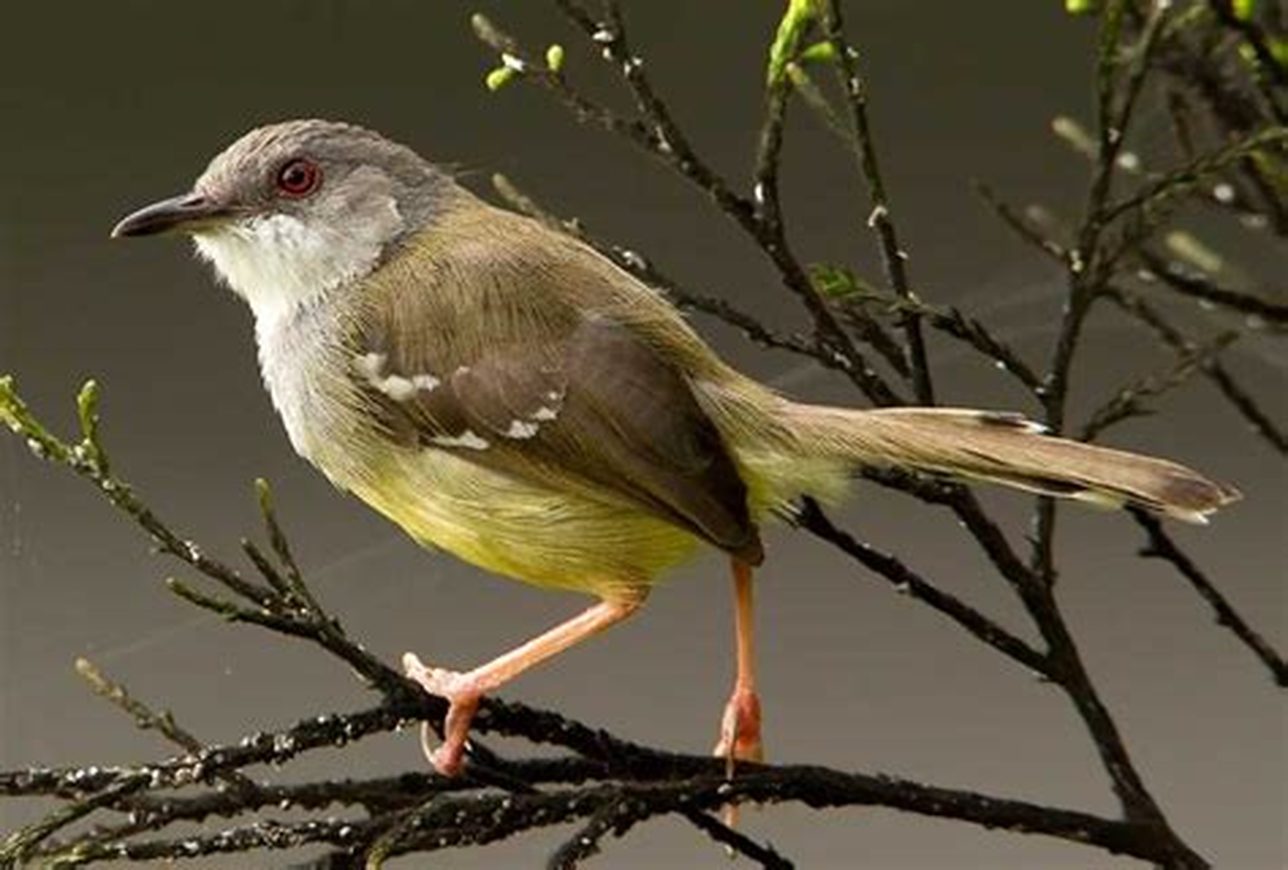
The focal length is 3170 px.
What length does the small bird at (x=552, y=398) have?
The maximum extent of the small bird at (x=552, y=398) is roughly 5 inches.
what depth is the small bird at (x=552, y=398) at
The distance between the lens and the small bird at (x=552, y=398) is 14 inches.
